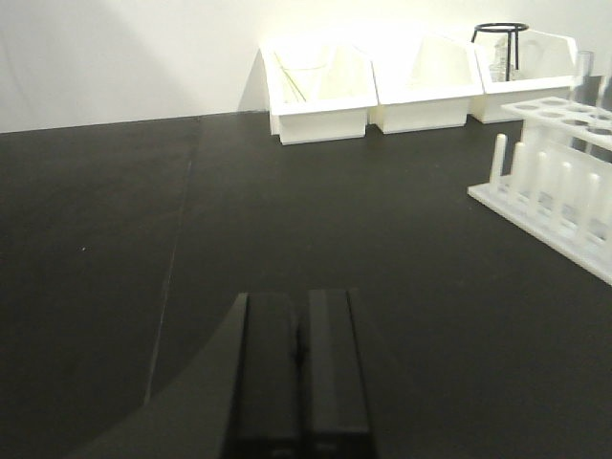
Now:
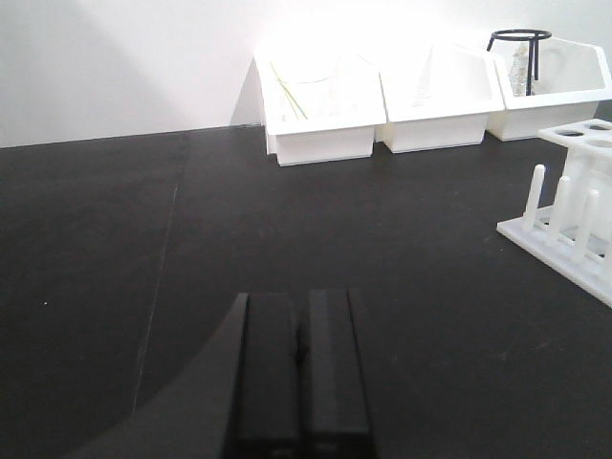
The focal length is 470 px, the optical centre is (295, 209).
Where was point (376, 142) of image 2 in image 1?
[369, 125]
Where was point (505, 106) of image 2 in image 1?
[484, 91]
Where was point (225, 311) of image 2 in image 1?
[235, 254]
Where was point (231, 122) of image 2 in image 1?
[239, 108]
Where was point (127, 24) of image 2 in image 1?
[145, 18]
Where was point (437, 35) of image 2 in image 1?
[427, 29]
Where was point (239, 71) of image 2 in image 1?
[246, 61]
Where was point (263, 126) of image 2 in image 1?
[267, 112]
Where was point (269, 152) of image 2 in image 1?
[272, 133]
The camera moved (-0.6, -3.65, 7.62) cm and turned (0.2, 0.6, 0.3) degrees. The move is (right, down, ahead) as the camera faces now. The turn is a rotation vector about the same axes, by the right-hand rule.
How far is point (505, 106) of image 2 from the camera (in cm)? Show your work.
In image 1: (484, 91)
Lens distortion: small
With the camera's turn undone = (484, 91) rotated by (-0.2, -0.6, -0.3) degrees = (478, 92)
Disparity in x = 478 - 505 = -27 px
Pixels from centre = 478 - 295 = 183 px
Depth = (focal length × move right - pixels from centre × move ahead) / disparity = (470 × (-0.6) - 183 × 7.62) / (-27) = (-282 - 1394.46) / (-27) = -1676.46 / (-27) = 62.1 cm
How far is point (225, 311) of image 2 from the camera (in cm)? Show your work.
In image 1: (235, 254)
Lens distortion: small
With the camera's turn undone = (235, 254) rotated by (-0.2, -0.6, -0.3) degrees = (230, 256)
Disparity in y = 256 - 311 = -55 px
Pixels from centre = 256 - 209 = 47 px
Depth = (focal length × move down - pixels from centre × move ahead) / disparity = (470 × (-3.65) - 47 × 7.62) / (-55) = (-1715.5 - 358.14) / (-55) = -2073.64 / (-55) = 37.7 cm
